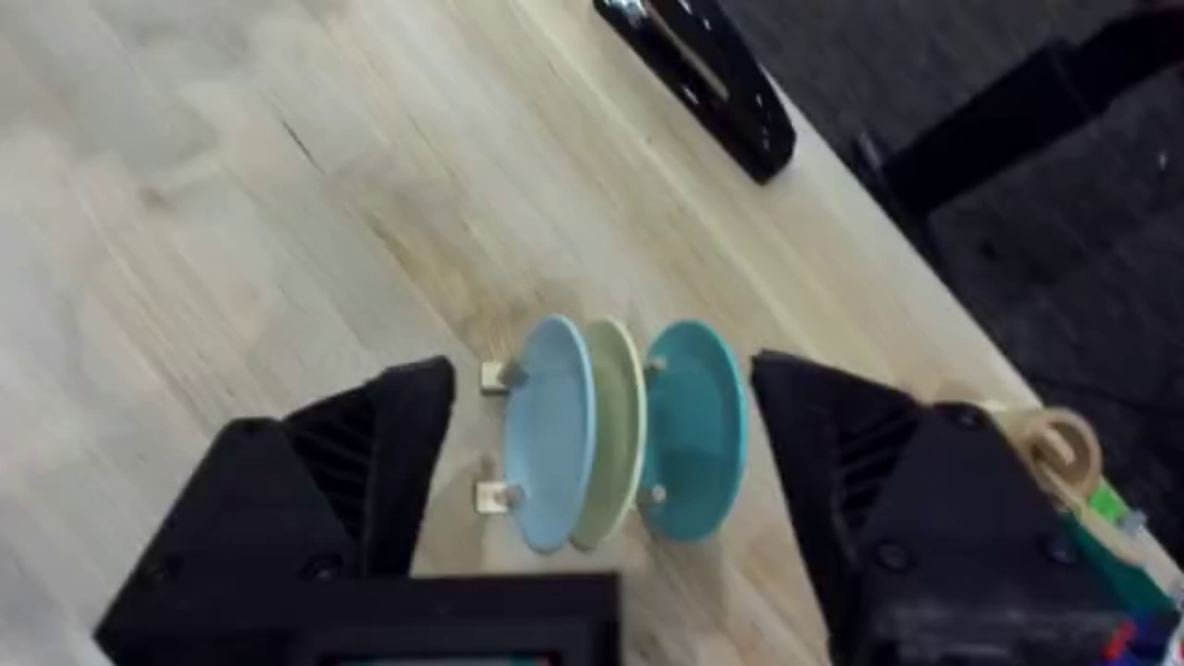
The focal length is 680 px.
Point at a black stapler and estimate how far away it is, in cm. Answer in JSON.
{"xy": [700, 78], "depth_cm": 48.5}
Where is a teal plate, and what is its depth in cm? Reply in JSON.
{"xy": [694, 426], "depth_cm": 34.9}
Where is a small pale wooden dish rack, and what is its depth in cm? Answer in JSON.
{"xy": [493, 498], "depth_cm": 37.7}
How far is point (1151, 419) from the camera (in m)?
1.679
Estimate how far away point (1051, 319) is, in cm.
167.0
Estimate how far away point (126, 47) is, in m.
0.397
